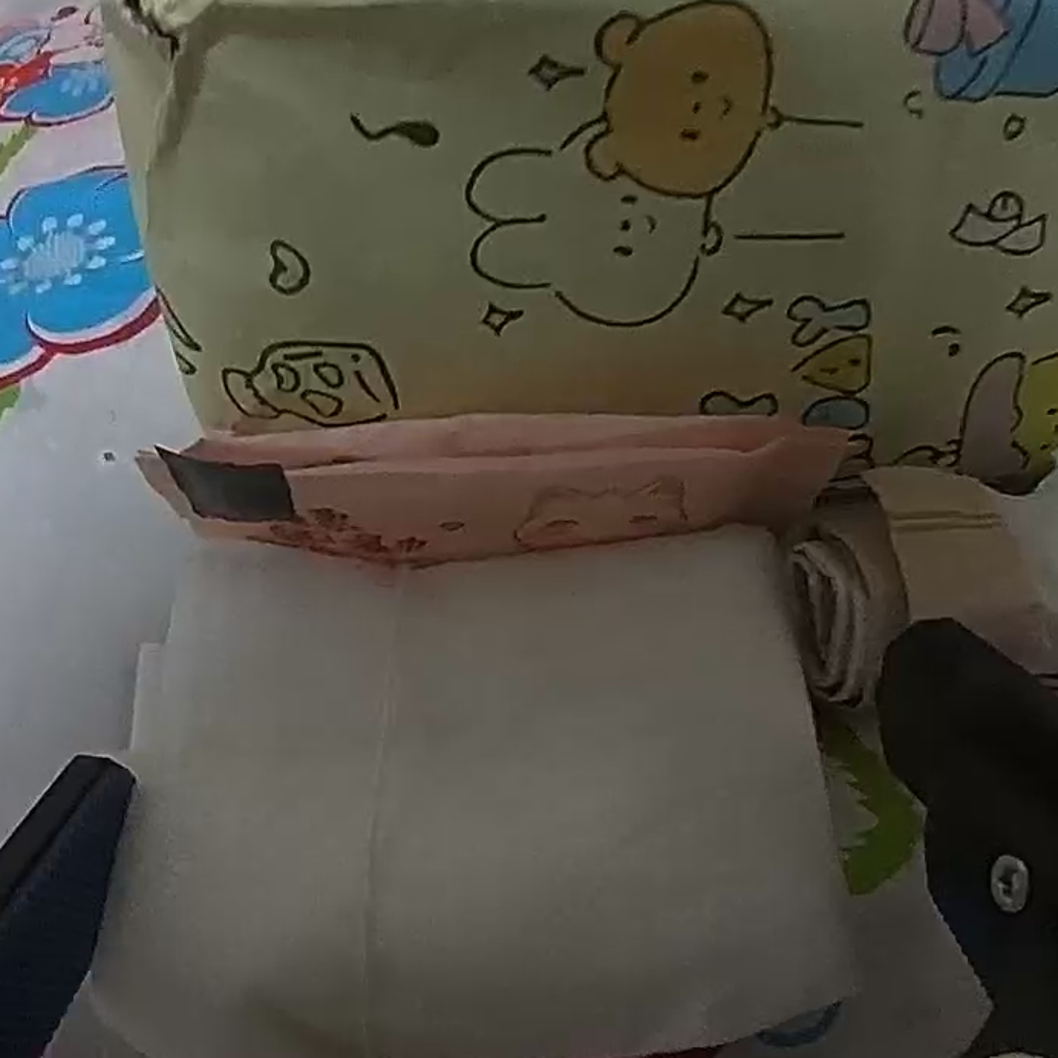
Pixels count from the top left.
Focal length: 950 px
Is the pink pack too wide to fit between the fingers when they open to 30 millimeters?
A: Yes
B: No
B: No
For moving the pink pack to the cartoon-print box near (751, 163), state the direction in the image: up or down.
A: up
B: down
A: up
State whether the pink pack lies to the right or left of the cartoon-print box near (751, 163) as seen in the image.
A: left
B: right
A: left
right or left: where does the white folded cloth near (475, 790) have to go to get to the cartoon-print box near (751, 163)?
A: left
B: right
B: right
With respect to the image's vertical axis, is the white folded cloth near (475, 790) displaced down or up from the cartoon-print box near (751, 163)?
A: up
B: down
B: down
